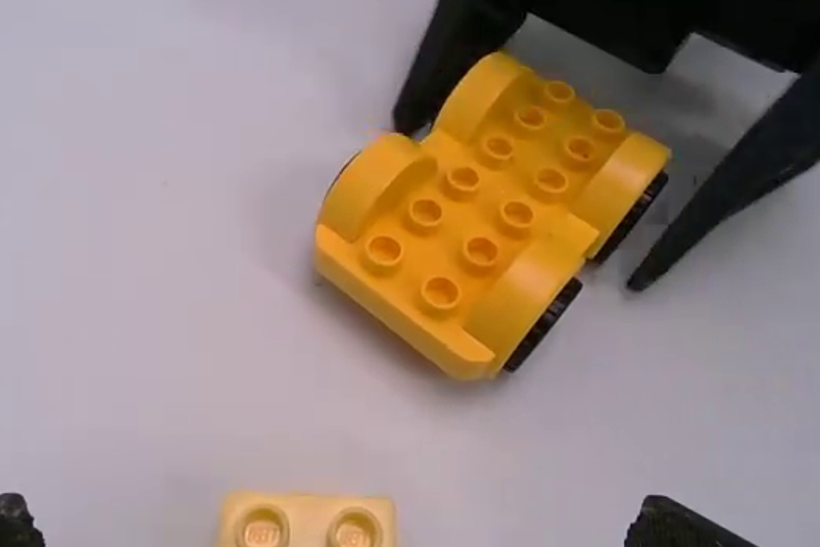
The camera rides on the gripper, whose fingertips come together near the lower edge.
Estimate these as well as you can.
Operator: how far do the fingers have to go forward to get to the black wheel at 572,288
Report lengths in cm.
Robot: 5.5 centimetres
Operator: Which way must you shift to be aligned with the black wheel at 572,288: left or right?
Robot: right
